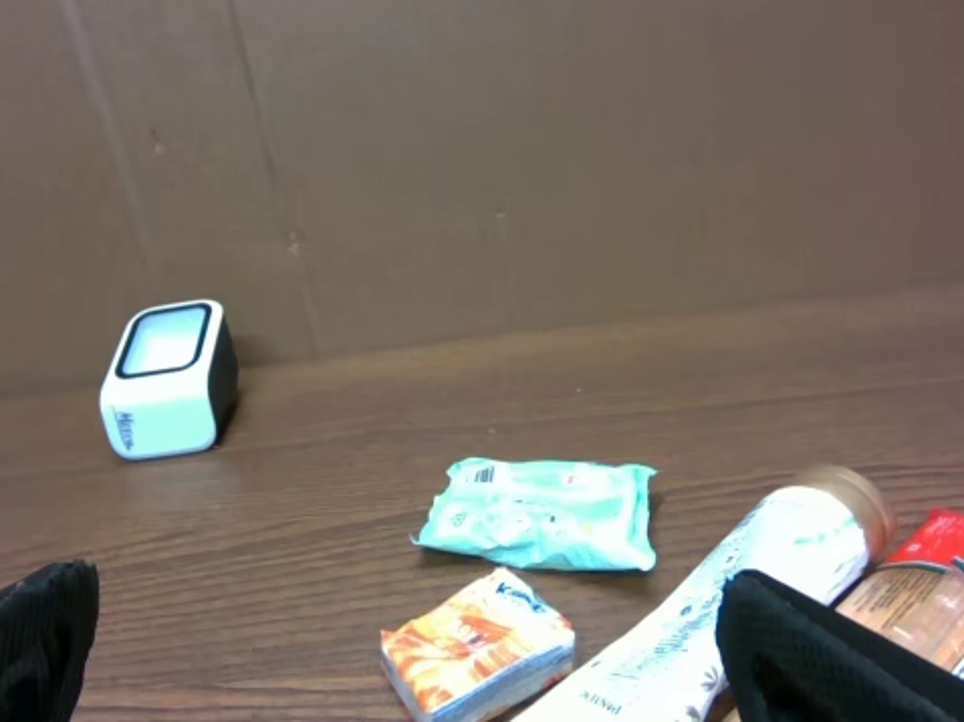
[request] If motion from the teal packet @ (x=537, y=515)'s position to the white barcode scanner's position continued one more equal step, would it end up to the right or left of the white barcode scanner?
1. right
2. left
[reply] 2
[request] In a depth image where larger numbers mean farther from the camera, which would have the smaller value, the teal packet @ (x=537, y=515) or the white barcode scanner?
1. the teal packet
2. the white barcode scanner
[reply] 1
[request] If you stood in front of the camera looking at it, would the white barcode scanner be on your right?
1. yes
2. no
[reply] 1
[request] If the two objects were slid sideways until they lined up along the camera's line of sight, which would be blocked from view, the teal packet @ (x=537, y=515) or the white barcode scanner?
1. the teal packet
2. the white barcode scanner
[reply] 2
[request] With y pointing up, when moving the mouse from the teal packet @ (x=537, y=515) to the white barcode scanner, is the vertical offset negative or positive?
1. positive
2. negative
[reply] 1
